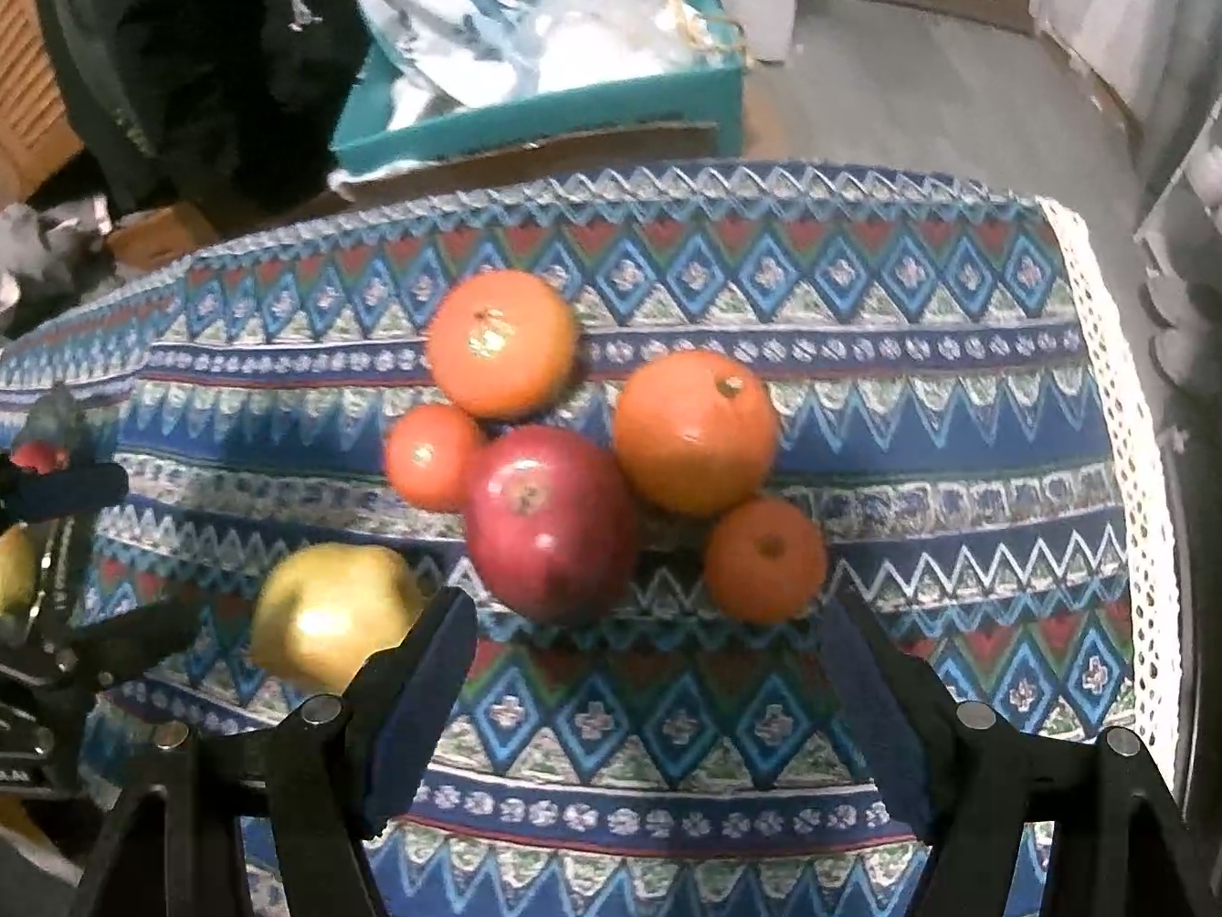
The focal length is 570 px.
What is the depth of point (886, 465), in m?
0.232
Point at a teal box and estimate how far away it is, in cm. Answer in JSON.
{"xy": [702, 92], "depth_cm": 37.5}
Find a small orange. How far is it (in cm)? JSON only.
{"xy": [499, 335], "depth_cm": 21.6}
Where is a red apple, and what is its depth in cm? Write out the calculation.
Position in the image: (550, 504)
Edge pixels: (550, 427), (550, 622)
Apparent size = 622 - 427 = 195 px
Physical size: about 6.9 cm
Distance from the camera = focal length * physical size / apparent size = 570 * 6.9 / 195 = 20.2 cm
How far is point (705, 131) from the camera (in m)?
0.410
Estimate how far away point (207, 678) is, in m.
0.214
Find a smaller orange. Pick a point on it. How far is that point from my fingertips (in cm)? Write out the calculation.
Where the fingertips would meet: pixel (650, 610), depth: about 12.9 cm
Smaller orange: pixel (433, 443), depth: about 21.5 cm
Forward = object depth - fingertip depth = 21.5 - 12.9 = 8.6 cm
Right of the fingertips: about -8.6 cm
Down from the fingertips: about -4.1 cm
Total distance = sqrt(forward^2 + right^2 + down^2) = sqrt(8.6^2 + (-8.6)^2 + (-4.1)^2) = 12.8 cm
